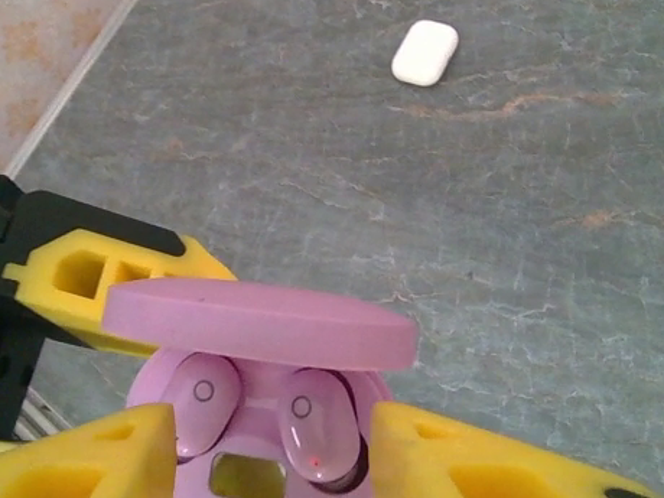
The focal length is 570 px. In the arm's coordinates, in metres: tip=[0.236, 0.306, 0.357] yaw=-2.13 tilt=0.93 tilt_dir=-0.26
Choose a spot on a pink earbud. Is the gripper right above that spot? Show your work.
Pink earbud: at (318, 423)
Where the gripper would land: (306, 433)
Error right in the picture ~ 0.002 m
Error up in the picture ~ 0.002 m
Picture right, in the arm's axes = (cos(yaw), sin(yaw)) = (cos(-2.13), sin(-2.13)) = (-0.531, -0.848)
Picture up, in the arm's axes = (-sin(yaw), cos(yaw)) = (0.848, -0.531)
Move = error right * picture right + error up * picture up = 0.002 * (-0.531, -0.848) + 0.002 * (0.848, -0.531) = (0.001, -0.003) m
Target = tip + move = (0.236, 0.306) + (0.001, -0.003) = (0.237, 0.303) m
Distance to move = sqrt(0.001**2 + (-0.003)**2) = 0.003 m
Lined up (within 0.02 m)? 0.003 < 0.02, so yes
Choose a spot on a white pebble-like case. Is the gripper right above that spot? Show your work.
White pebble-like case: at (427, 48)
Where the gripper would land: (306, 433)
Error right in the picture ~ 0.019 m
Error up in the picture ~ 0.322 m
Picture right, in the arm's axes = (cos(yaw), sin(yaw)) = (cos(-2.13), sin(-2.13)) = (-0.531, -0.848)
Picture up, in the arm's axes = (-sin(yaw), cos(yaw)) = (0.848, -0.531)
Move = error right * picture right + error up * picture up = 0.019 * (-0.531, -0.848) + 0.322 * (0.848, -0.531) = (0.263, -0.187) m
Target = tip + move = (0.236, 0.306) + (0.263, -0.187) = (0.499, 0.119) m
Distance to move = sqrt(0.263**2 + (-0.187)**2) = 0.323 m
Lined up (within 0.02 m)? 0.323 >= 0.02, so no
